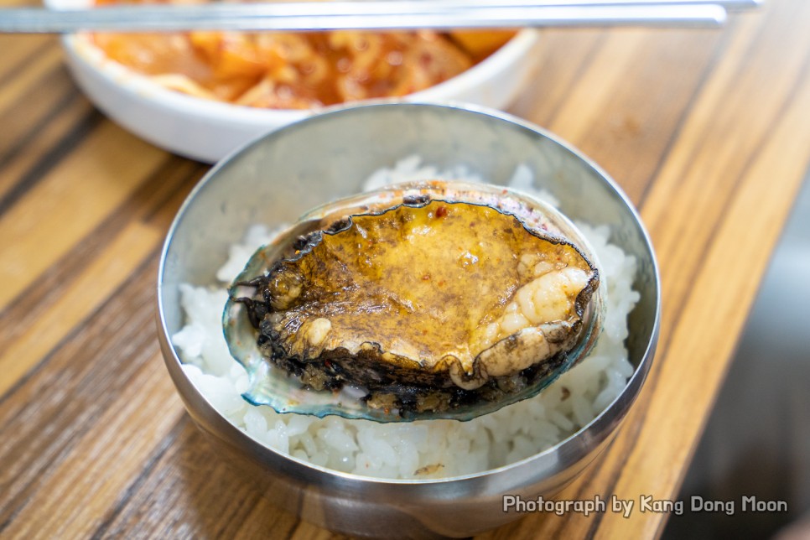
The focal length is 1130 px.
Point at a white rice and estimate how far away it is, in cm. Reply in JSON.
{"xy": [420, 435], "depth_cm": 24.5}
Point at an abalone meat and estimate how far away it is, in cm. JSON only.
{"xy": [416, 305], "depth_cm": 22.9}
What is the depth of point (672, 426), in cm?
27.5
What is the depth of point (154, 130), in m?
0.328
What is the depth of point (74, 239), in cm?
31.7
